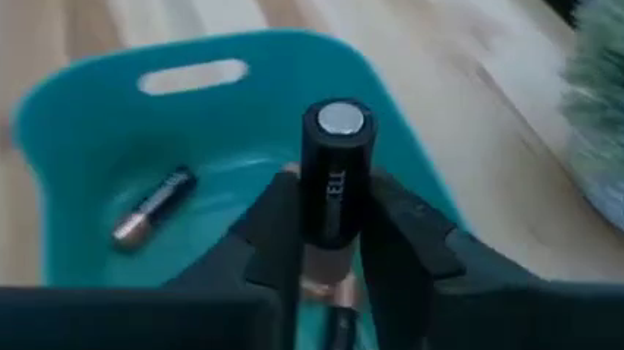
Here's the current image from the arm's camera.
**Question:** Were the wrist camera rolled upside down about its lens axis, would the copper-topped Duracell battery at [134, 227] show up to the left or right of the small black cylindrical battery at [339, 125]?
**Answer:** right

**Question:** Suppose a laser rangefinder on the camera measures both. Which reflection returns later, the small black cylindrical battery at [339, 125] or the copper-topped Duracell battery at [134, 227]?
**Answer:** the copper-topped Duracell battery

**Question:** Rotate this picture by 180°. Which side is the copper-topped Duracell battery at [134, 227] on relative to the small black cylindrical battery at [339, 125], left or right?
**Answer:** right

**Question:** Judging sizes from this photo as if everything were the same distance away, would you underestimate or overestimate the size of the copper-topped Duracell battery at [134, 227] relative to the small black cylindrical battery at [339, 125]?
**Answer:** underestimate

